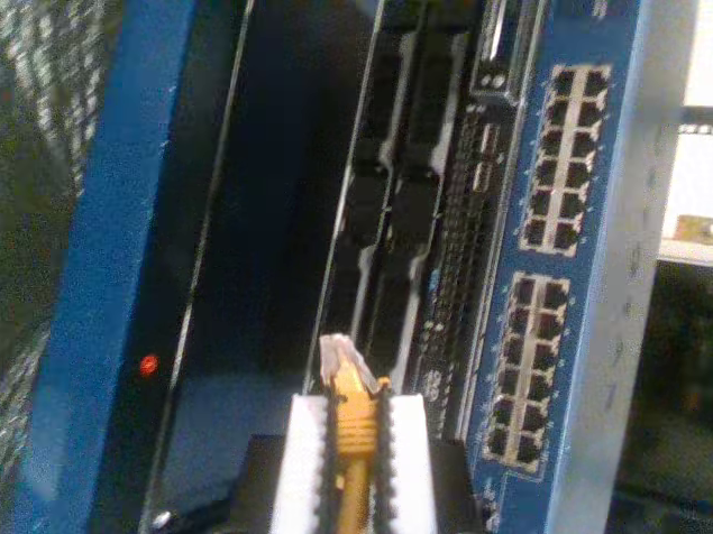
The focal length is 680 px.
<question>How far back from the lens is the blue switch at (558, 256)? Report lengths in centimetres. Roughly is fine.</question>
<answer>31 centimetres.</answer>
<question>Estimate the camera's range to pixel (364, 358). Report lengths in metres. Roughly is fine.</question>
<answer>0.33 metres.</answer>
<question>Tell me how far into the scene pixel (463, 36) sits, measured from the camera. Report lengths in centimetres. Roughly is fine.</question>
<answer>32 centimetres.</answer>
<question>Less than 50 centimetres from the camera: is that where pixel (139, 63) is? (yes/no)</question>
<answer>Yes.</answer>
